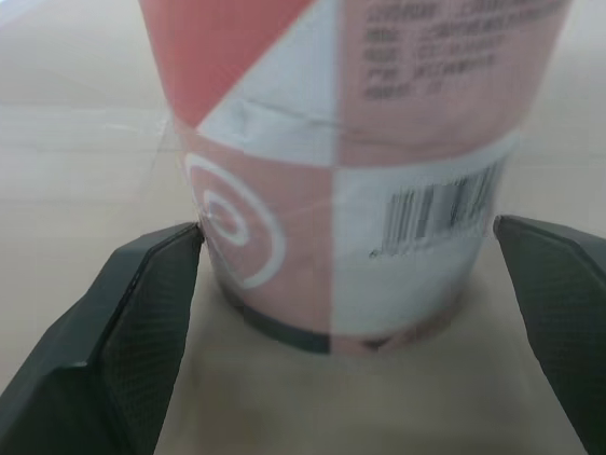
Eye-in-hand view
* **the tube @ 345,145 depth:** 6.2 centimeters
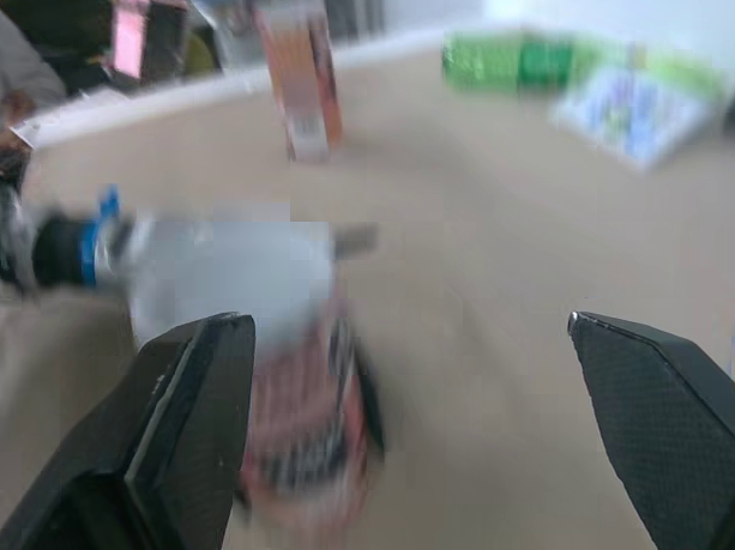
* **pixel 11,207 depth:** 32.9 centimeters
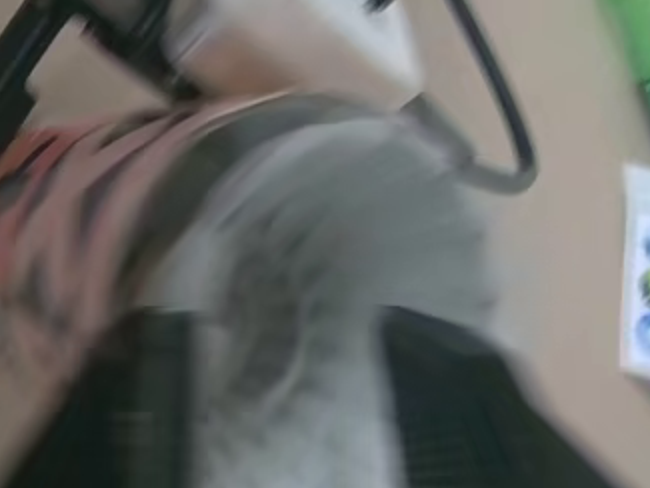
* **pixel 521,455 depth:** 7.3 centimeters
